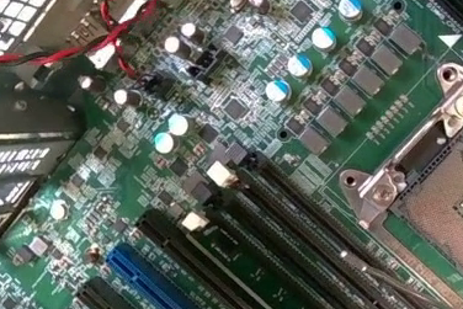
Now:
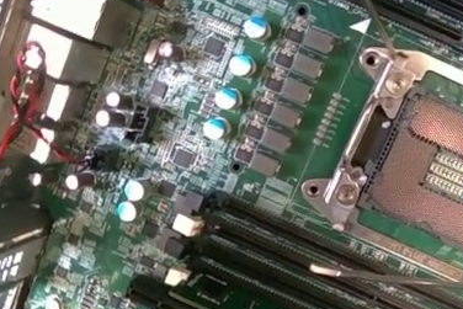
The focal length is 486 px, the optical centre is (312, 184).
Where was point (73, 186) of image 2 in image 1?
[120, 101]
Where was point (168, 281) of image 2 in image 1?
[185, 223]
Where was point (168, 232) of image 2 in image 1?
[197, 175]
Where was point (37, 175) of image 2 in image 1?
[88, 79]
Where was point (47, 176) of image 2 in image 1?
[96, 83]
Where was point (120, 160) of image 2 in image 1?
[171, 91]
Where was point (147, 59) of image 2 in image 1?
[232, 2]
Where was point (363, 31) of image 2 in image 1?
[450, 45]
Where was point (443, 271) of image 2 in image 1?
[447, 297]
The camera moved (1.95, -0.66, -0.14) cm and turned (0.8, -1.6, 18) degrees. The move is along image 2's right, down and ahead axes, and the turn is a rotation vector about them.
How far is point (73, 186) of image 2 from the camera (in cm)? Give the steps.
Same point in image 1: (120, 101)
Lens distortion: small
Corrected for the turn = (120, 101) rotated by (-0.8, 1.6, -18) degrees = (121, 169)
Disparity in x = 121 − 73 = 48 px
Pixels from centre = 121 − 312 = -191 px
Depth = (focal length × move right − pixels from centre × move ahead) / disparity = (486 × 1.95 − (-191) × (-0.14)) / 48 = (947.7 − 26.74) / 48 = 920.96 / 48 = 19.2 cm
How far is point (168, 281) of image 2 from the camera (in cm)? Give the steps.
Same point in image 1: (185, 223)
Lens distortion: small
Corrected for the turn = (185, 223) rotated by (-0.8, 1.6, -18) degrees = (218, 265)
Disparity in x = 218 − 168 = 50 px
Pixels from centre = 218 − 312 = -94 px
Depth = (focal length × move right − pixels from centre × move ahead) / disparity = (486 × 1.95 − (-94) × (-0.14)) / 50 = (947.7 − 13.16) / 50 = 934.54 / 50 = 18.7 cm
